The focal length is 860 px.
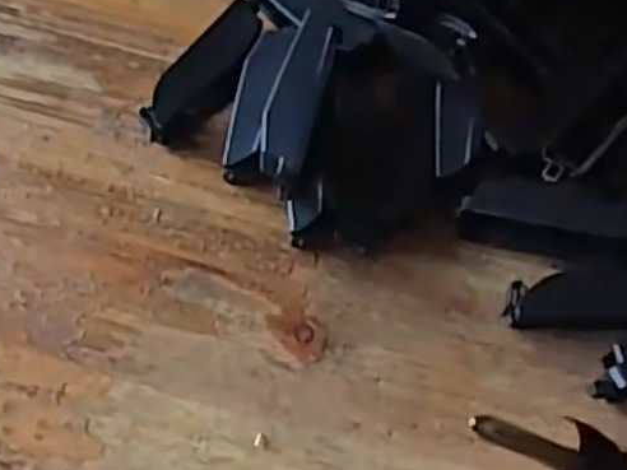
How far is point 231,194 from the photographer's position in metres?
0.328

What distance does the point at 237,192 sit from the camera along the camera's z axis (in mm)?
329

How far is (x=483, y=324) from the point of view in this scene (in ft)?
1.019

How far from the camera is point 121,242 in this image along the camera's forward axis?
1.029ft

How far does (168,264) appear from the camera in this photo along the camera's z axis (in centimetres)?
31.1

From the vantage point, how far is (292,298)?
1.013ft

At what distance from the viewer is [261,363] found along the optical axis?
0.298m

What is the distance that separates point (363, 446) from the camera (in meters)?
0.287

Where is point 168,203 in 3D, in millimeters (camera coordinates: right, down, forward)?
(-56, -12, 324)

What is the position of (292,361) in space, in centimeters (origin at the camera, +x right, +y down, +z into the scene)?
(-0.8, 4.4, 29.9)

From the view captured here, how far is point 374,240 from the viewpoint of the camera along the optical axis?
31.0 cm

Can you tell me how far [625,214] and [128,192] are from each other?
18.1 cm

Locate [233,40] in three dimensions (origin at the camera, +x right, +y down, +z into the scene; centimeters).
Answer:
(-3.2, -7.8, 34.1)

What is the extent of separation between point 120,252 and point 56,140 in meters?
0.057

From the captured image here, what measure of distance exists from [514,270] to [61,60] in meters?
0.200

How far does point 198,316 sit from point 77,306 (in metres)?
0.043
